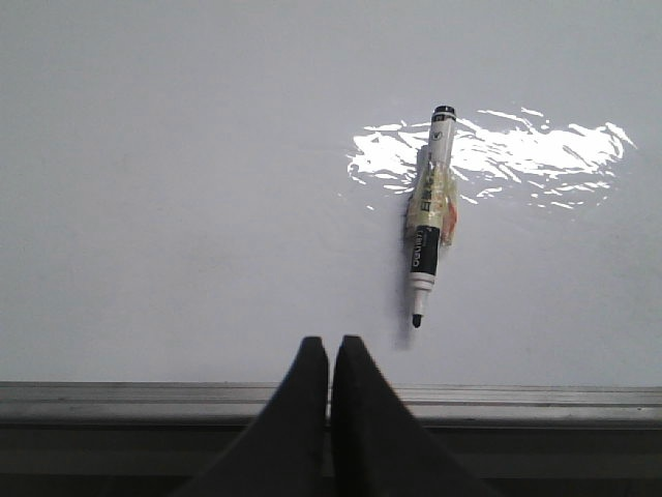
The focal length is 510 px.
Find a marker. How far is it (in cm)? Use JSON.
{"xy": [432, 214], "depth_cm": 29.4}
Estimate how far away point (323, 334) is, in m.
0.29
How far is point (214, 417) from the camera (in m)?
0.27
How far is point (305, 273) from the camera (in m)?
0.30
